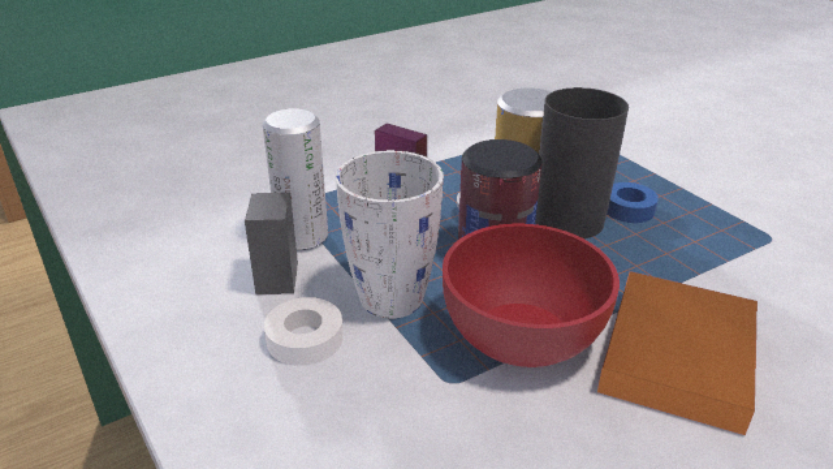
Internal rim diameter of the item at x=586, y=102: 7.8 cm
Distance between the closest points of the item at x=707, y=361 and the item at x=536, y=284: 0.9 cm
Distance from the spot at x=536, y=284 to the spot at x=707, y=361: 15.9 cm
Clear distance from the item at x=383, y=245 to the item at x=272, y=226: 4.9 cm
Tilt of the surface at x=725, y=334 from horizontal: 0 deg
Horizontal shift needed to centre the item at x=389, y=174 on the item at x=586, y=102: 23.2 cm
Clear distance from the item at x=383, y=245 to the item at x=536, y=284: 1.2 cm
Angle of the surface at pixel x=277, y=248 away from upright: 0 deg
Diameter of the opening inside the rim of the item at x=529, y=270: 13.3 cm
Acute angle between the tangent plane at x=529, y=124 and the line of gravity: 0 deg
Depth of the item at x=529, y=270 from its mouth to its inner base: 6.5 cm
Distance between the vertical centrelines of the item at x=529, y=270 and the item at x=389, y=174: 12.4 cm
